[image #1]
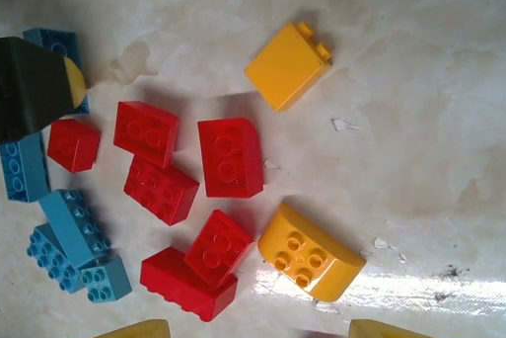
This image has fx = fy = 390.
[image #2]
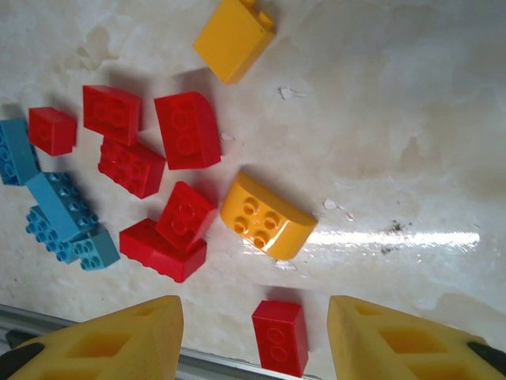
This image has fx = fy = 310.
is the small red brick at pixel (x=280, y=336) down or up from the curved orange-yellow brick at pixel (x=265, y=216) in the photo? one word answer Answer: Down
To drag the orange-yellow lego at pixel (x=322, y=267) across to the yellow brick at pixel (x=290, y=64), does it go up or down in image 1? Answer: Up
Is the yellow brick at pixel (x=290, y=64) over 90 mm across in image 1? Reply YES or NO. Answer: NO
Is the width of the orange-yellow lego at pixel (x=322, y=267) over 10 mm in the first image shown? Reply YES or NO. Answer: YES
